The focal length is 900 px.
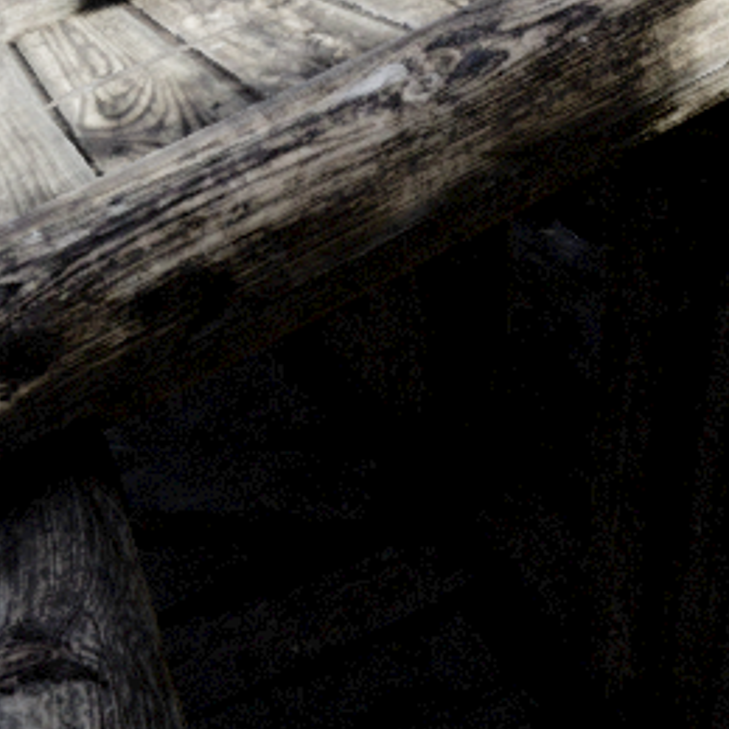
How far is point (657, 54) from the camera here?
5.87 ft

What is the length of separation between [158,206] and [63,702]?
0.80 metres

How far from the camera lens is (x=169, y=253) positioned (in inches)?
59.6

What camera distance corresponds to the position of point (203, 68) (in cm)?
237

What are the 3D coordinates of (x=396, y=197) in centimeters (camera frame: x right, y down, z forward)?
(6, -31, 166)

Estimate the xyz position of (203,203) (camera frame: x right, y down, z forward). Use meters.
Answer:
(-0.28, -0.28, 1.54)

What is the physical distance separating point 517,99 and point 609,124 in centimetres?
23

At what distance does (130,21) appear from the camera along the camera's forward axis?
2.97m

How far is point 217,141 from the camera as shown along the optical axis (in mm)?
1612

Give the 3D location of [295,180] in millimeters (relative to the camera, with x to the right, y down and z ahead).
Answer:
(-125, -329, 1573)

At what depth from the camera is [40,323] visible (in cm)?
146

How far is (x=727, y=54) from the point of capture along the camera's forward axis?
1.86m

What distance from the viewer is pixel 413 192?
1.67 m

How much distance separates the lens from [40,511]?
1565mm
